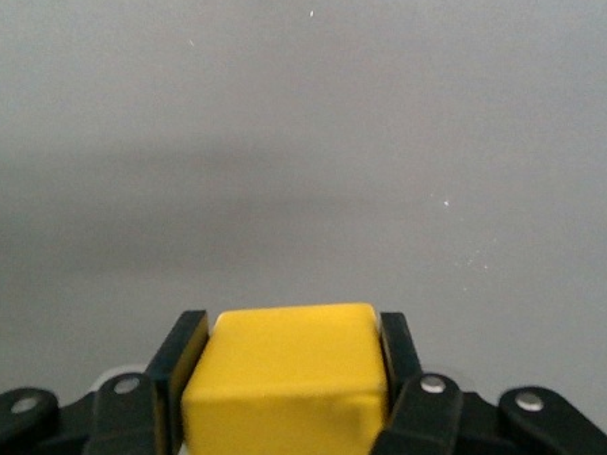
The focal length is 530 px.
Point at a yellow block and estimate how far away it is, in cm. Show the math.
Pixel: (283, 402)
Edge pixels: (184, 393), (385, 393)
Apparent size = 385 - 184 = 201 px
Real size ~ 4.7 cm
Distance = focal length * real size / apparent size = 530 * 4.7 / 201 = 12.4 cm
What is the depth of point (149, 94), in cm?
52.9
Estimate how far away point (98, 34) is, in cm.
51.6
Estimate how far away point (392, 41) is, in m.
0.504
